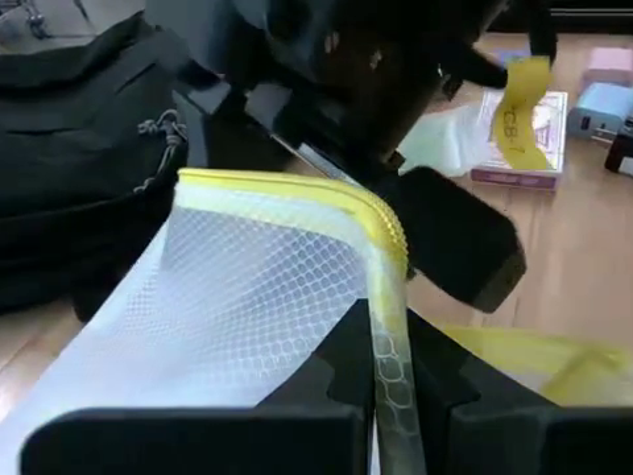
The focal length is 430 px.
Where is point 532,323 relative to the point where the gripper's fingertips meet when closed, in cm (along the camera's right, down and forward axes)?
(10.9, 3.0, 13.1)

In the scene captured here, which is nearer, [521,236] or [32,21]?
[521,236]

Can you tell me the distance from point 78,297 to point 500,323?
28.2 centimetres

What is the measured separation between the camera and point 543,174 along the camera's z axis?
0.304 metres

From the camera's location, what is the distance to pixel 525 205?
0.304 m

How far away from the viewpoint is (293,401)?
0.191 feet

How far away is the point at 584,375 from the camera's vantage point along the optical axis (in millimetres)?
235

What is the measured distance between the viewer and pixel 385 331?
0.086 m

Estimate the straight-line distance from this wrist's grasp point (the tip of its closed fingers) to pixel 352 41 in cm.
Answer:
8.6

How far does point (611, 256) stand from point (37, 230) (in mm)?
372

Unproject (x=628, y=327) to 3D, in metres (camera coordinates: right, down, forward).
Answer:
(0.175, 0.051, 0.227)

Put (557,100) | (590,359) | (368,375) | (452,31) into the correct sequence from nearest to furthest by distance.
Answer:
(368,375) < (452,31) < (590,359) < (557,100)

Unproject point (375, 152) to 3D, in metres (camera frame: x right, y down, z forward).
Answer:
(0.023, -0.032, 0.162)

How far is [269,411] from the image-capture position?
36 millimetres

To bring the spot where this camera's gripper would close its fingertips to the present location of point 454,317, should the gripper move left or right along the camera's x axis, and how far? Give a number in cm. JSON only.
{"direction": "right", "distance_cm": 6.7}

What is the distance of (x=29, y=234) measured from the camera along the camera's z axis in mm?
286

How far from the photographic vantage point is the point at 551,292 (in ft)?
0.825

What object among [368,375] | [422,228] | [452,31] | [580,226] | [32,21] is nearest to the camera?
[368,375]

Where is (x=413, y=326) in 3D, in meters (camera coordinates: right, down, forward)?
(0.020, 0.018, 0.085)

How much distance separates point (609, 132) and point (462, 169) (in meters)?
0.121

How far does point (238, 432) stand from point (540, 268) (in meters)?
0.275

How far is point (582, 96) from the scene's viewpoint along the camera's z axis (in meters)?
0.343

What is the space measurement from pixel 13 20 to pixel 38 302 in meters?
4.241

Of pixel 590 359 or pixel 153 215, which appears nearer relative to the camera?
pixel 590 359

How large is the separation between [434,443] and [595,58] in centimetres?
44.2

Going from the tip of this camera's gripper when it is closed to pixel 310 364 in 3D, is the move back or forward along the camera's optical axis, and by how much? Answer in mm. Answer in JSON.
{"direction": "back", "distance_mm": 39}

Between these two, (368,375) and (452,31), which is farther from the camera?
(452,31)
